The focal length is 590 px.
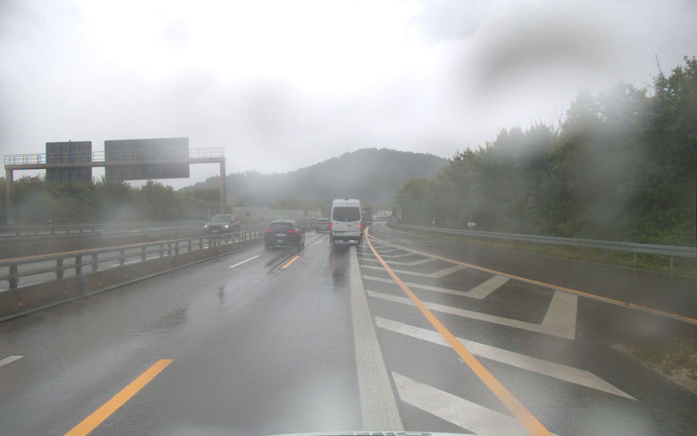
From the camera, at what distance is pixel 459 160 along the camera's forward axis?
55346 mm

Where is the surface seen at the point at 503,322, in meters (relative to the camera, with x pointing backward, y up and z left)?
(-8.89, -1.56, -2.26)

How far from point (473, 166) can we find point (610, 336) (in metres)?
40.5

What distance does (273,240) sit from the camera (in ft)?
92.2

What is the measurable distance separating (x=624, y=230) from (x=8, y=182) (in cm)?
6596

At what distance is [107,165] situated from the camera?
63.3 meters

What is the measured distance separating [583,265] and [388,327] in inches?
768

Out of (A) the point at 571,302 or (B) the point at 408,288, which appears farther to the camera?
(B) the point at 408,288

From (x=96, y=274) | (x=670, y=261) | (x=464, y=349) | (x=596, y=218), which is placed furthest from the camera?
(x=596, y=218)

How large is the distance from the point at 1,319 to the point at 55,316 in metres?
0.78

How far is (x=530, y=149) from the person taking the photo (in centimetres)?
3852

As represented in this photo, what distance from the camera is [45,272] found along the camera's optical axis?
9.99 metres

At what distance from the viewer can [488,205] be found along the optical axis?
46.6 m

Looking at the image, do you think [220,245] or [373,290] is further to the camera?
[220,245]

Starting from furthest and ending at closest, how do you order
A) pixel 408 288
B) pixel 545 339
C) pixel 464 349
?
pixel 408 288 > pixel 545 339 > pixel 464 349

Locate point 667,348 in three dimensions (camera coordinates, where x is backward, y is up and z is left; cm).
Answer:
(-687, -150, -367)

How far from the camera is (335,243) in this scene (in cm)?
3374

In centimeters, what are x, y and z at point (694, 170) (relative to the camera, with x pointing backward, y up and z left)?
(-2329, 166, -1353)

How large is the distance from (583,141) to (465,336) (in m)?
25.9

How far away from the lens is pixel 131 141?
212 feet

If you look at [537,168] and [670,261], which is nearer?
[670,261]

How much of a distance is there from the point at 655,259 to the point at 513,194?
63.4ft

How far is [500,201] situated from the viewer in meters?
46.6
